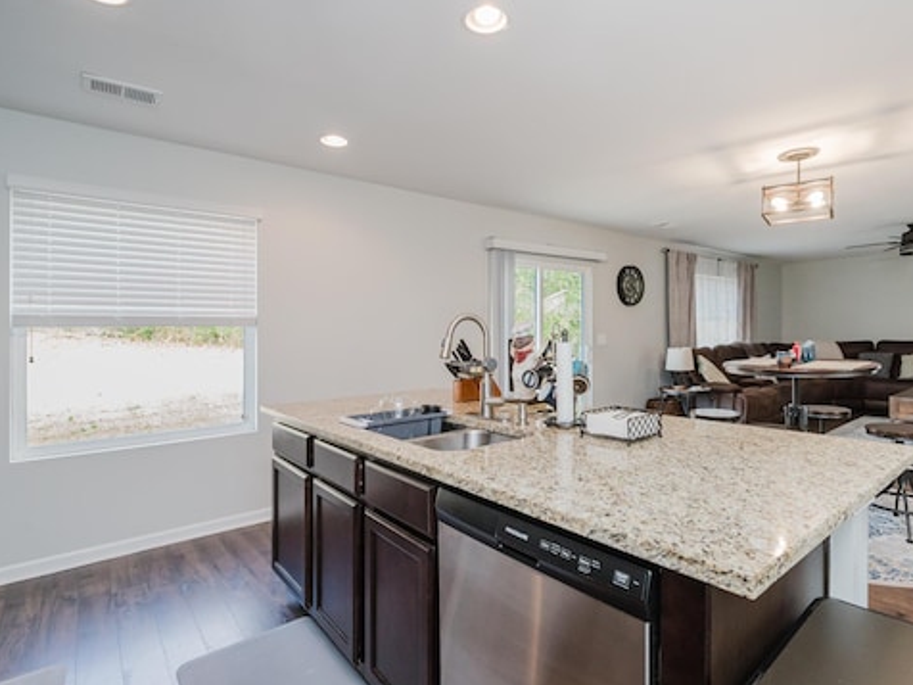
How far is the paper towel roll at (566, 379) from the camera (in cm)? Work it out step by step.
Opposite edges: (563, 340), (565, 428)
True size ≈ 32.4 cm
Apparent size = sqrt((565 - 563)^2 + (428 - 340)^2) = 88 px
Focal length ≈ 540 px
Depth = focal length * true size / apparent size = 540 * 32.4 / 88 = 198.8 cm
